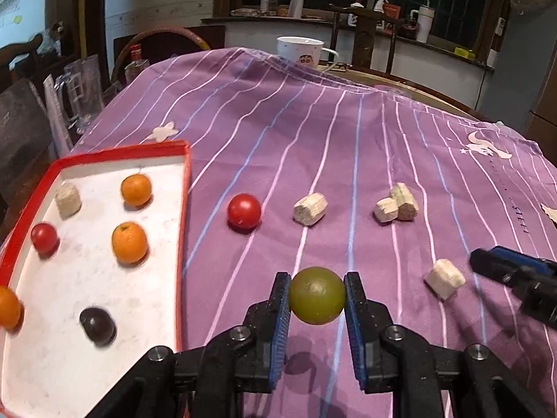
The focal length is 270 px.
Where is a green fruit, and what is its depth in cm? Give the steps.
Pixel: (317, 294)
Edge pixels: (317, 266), (317, 325)
Apparent size = 325 − 266 = 59 px
Actual size ≈ 2.6 cm
Depth = focal length × actual size / apparent size = 270 × 2.6 / 59 = 11.9 cm
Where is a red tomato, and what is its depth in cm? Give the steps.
Pixel: (244, 212)
Edge pixels: (244, 193), (244, 229)
Apparent size = 229 − 193 = 36 px
Actual size ≈ 3.1 cm
Depth = focal length × actual size / apparent size = 270 × 3.1 / 36 = 23.2 cm
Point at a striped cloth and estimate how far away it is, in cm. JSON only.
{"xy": [319, 132], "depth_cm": 39.1}
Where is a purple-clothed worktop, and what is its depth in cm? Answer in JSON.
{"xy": [364, 141], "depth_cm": 39.2}
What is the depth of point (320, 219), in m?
0.261
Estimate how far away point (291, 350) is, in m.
0.165
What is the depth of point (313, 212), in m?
0.243
